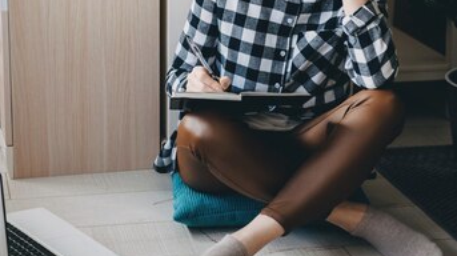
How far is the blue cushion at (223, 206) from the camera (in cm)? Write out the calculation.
Opposite edges: (171, 179), (260, 211)
Real size ≈ 24.3 cm
Size in the image = √((260 − 171)² + (211 − 179)²) = 95 px
Focal length ≈ 1040 px
Distance = focal length × real size / size in the image = 1040 × 24.3 / 95 = 266.0 cm
